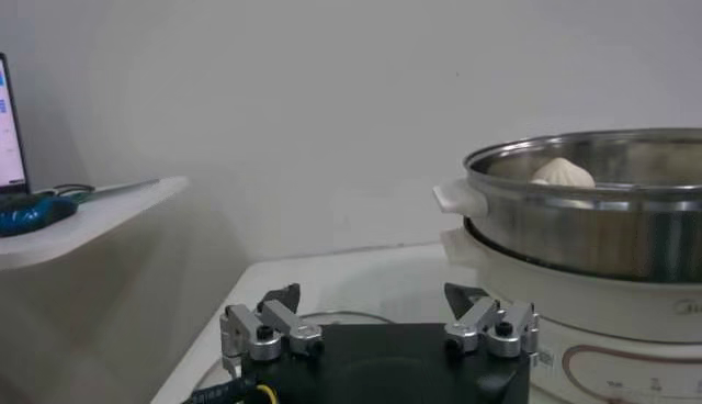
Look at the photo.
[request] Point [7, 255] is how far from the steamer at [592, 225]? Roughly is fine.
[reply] 515 millimeters
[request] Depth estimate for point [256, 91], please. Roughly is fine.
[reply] 677 millimeters
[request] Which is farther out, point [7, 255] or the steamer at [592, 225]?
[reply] point [7, 255]
